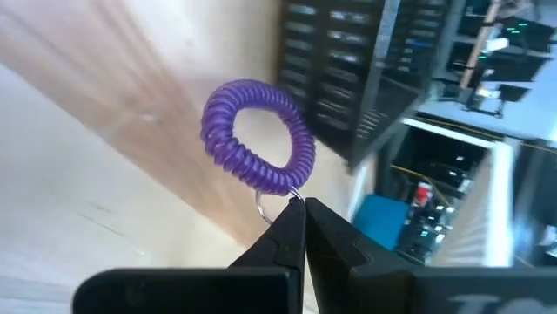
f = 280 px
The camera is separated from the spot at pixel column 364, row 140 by 12.6 centimeters.
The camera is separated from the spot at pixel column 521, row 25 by 276.2 centimeters.
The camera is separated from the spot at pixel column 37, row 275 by 8.5 centimeters.
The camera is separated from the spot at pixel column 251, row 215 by 18.4 centimeters.
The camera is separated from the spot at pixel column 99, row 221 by 9.5 centimeters.
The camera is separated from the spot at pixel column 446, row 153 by 420.9 centimeters.
